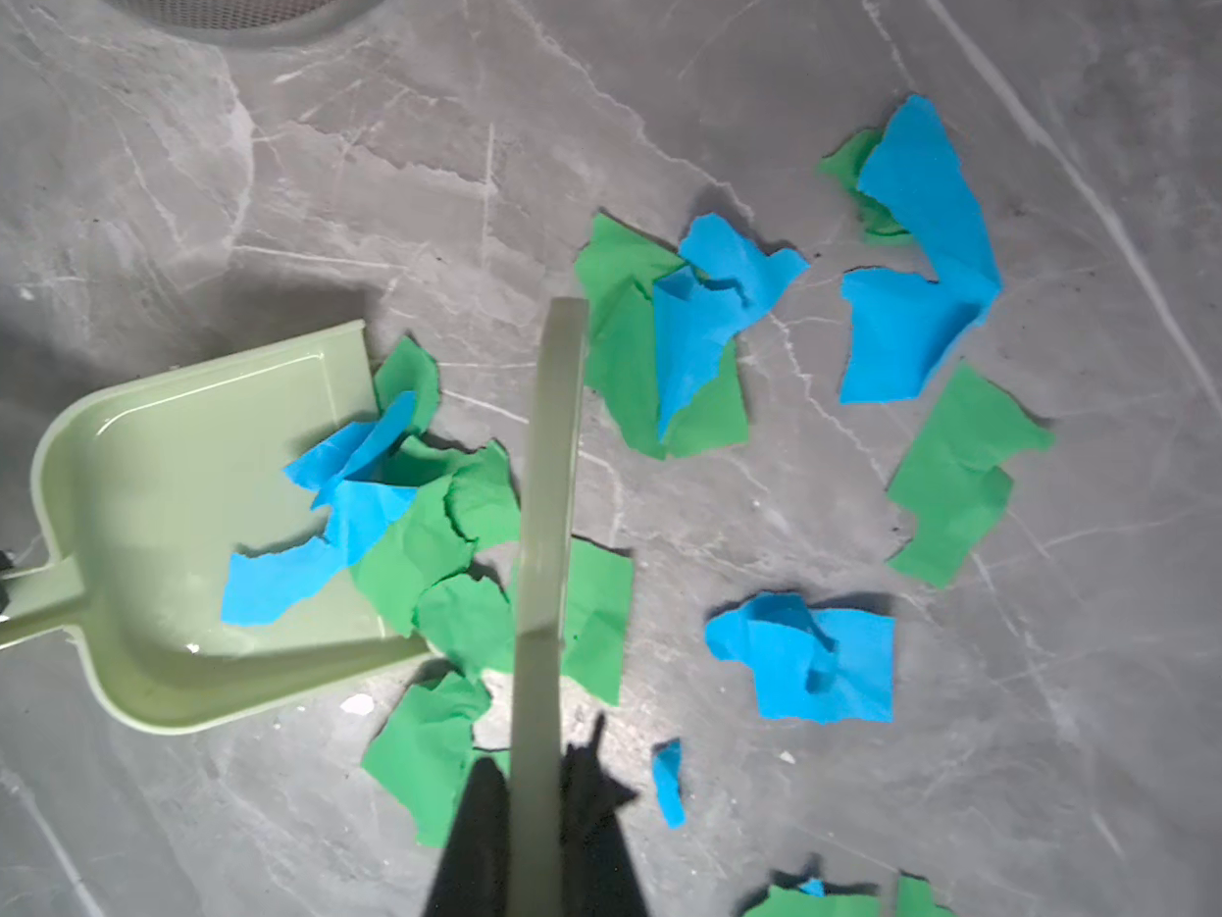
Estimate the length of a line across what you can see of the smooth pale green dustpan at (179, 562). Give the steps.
True span: about 12.2 cm
Edges: (131, 382), (223, 720)
Apparent span = sqrt((223 - 131)^2 + (720 - 382)^2) = 350 px
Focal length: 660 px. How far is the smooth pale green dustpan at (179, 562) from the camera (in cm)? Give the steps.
Depth = focal length * true span / apparent span = 660 * 12.2 / 350 = 23.0 cm
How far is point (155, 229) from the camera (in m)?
0.27
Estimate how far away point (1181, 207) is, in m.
0.23
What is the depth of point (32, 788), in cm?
30.2
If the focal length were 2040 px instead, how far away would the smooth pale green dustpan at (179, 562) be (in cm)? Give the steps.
Depth = focal length * true span / apparent span = 2040 * 12.2 / 350 = 71.1 cm
